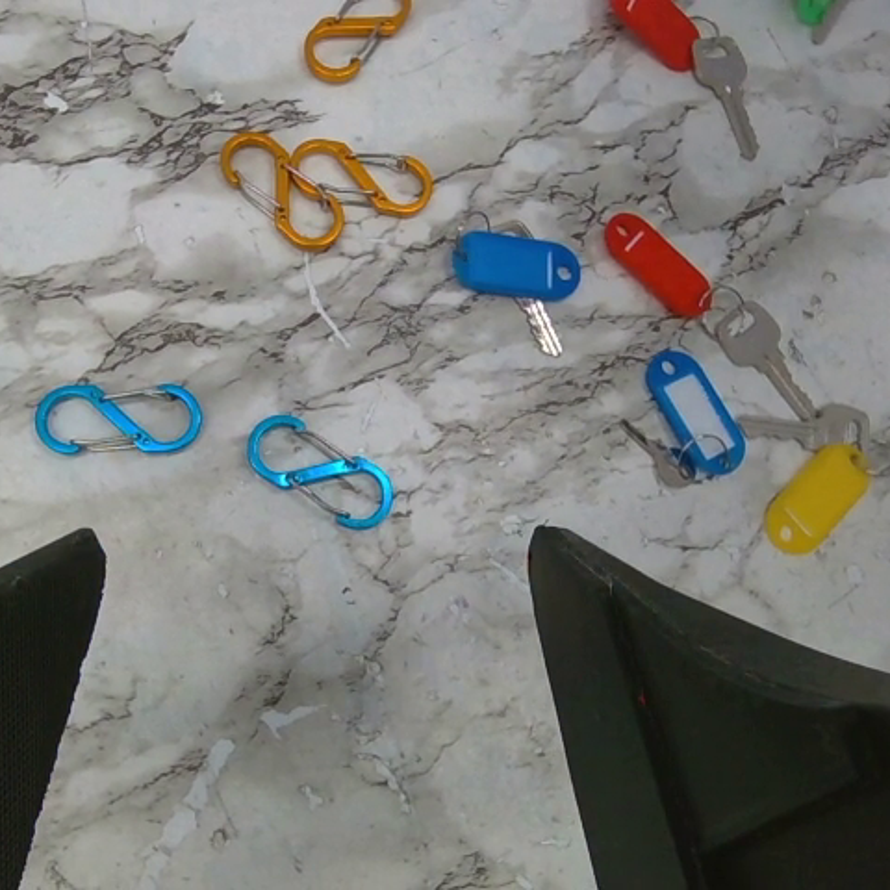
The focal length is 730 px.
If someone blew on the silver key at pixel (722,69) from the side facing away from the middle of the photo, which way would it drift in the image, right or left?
Left

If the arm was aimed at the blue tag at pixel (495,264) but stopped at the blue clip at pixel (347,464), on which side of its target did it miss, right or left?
Left

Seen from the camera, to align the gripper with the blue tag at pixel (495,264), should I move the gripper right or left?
Right

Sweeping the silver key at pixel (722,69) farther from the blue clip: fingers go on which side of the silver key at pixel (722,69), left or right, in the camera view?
Left

